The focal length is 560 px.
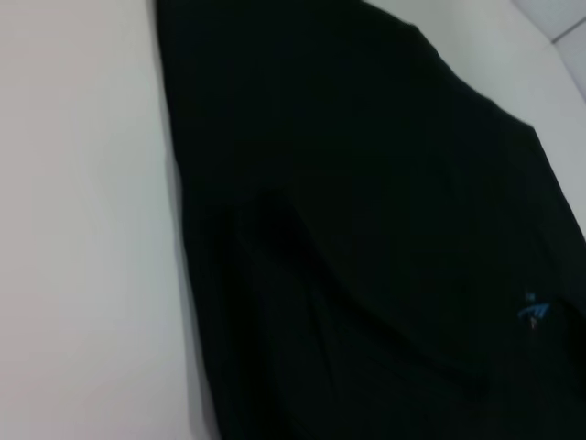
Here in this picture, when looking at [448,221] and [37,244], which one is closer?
[37,244]

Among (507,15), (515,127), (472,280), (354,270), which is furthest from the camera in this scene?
(507,15)

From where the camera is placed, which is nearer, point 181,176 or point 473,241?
point 181,176

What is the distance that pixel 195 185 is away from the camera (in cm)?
25.0

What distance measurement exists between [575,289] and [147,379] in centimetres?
44.0

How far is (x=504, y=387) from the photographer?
13.56 inches

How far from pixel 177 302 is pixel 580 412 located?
32.3 cm

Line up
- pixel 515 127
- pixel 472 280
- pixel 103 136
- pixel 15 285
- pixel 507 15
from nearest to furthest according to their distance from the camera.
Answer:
pixel 15 285 → pixel 103 136 → pixel 472 280 → pixel 515 127 → pixel 507 15

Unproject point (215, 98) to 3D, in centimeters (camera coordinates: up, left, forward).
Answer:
(6.6, 3.8, 29.5)

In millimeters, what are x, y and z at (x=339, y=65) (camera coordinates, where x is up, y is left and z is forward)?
(116, -39, 412)

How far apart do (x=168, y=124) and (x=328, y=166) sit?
110 millimetres

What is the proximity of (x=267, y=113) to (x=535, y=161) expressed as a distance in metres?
0.415

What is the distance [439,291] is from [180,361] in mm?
198

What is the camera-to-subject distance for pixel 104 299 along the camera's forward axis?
197 mm

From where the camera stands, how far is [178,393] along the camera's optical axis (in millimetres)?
198

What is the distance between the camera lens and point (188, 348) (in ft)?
0.690

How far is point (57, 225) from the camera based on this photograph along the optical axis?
0.654ft

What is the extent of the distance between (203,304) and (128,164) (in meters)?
0.067

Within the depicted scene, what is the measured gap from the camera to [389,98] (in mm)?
444

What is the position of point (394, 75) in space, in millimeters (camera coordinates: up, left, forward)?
(126, -91, 477)

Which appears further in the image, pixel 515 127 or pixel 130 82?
pixel 515 127

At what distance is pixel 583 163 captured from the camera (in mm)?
788

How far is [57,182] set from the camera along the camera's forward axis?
0.679 feet
